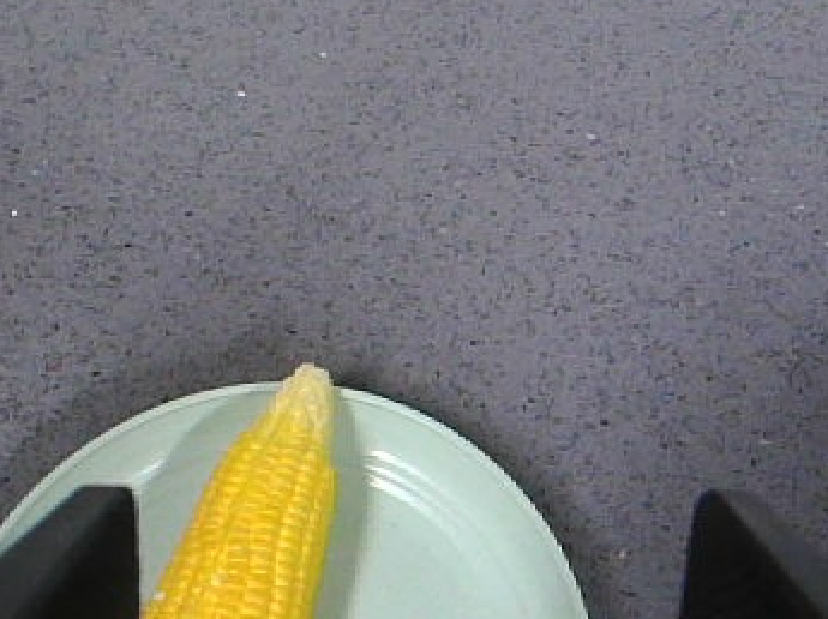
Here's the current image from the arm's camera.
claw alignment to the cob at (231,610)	2 inches left; 5 inches down
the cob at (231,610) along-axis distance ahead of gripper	7 inches
